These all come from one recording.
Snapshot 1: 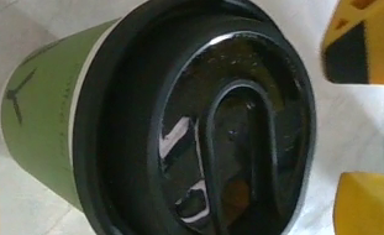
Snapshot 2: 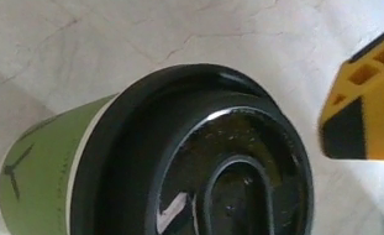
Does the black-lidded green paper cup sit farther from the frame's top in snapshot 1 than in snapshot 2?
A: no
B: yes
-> A: no
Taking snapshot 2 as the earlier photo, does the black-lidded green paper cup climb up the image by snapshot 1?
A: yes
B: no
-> A: yes
